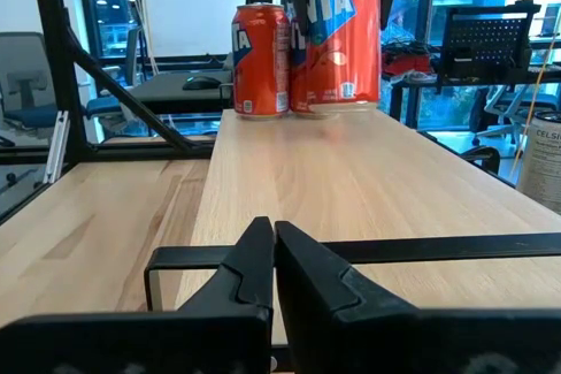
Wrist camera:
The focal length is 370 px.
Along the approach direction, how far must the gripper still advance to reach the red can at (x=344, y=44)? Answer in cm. 23.5 cm in the pointing direction.
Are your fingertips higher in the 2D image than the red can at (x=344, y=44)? No.
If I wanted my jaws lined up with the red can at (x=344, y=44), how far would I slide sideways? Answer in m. For the red can at (x=344, y=44): 0.073 m to the right.
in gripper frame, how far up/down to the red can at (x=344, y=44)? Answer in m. The up/down offset of the red can at (x=344, y=44) from the tool axis, in the gripper's own frame, is 0.045 m up.
